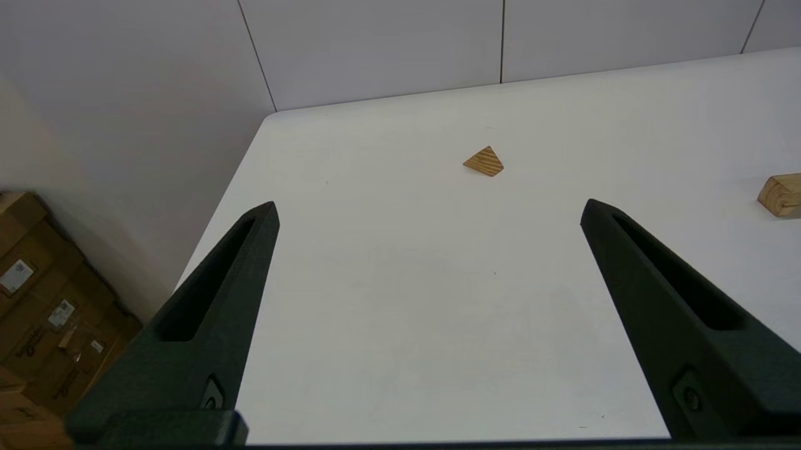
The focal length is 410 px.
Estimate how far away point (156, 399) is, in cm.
6.0
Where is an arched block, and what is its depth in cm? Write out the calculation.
Location: (781, 195)
Edge pixels: (779, 175), (779, 217)
Apparent size = 217 - 175 = 42 px
Physical size: about 4.0 cm
Depth = focal length * physical size / apparent size = 410 * 4.0 / 42 = 39.0 cm
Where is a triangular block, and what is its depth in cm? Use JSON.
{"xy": [484, 161], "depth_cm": 51.6}
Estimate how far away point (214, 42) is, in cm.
64.3
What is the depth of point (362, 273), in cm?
39.5
